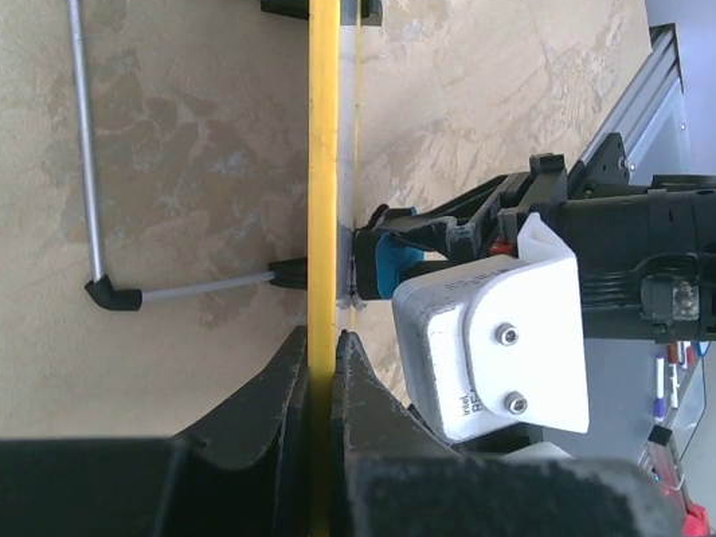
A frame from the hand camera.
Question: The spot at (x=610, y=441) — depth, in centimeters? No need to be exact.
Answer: 70 cm.

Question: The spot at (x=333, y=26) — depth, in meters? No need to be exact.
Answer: 0.09 m.

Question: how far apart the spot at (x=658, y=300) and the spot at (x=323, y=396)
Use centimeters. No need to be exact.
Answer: About 14 cm apart.

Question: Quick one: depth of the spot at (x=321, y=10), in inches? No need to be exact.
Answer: It's roughly 4 in from the lens.

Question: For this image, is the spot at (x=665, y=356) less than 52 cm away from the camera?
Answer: Nope.

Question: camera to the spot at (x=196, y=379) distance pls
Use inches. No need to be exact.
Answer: The depth is 11 in.

